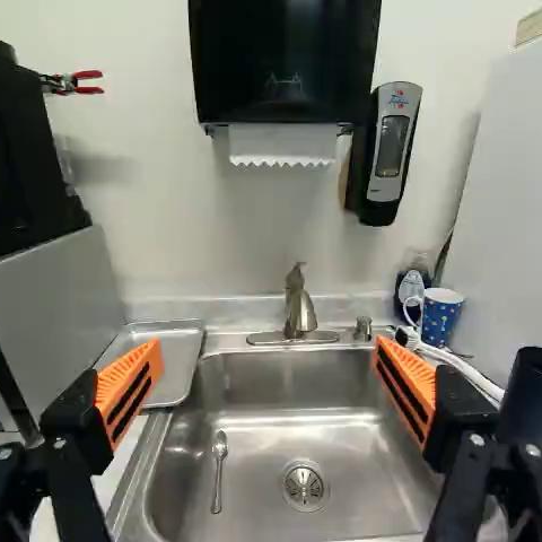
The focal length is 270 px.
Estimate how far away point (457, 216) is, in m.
0.693
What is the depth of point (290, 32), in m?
0.408
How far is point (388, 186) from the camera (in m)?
0.625
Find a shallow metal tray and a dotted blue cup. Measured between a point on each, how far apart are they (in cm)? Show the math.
Shallow metal tray: at (181, 335), depth ≈ 77.6 cm
Dotted blue cup: at (442, 304), depth ≈ 65.2 cm
Difference in the image plane ≈ 68.0 cm
Depth difference = 77.6 - 65.2 = 12.4 cm
Total distance = sqrt(difference in the image plane^2 + depth difference^2) = sqrt(68.0^2 + 12.4^2) = 69.1 cm
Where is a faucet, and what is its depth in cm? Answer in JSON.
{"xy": [302, 321], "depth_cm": 50.5}
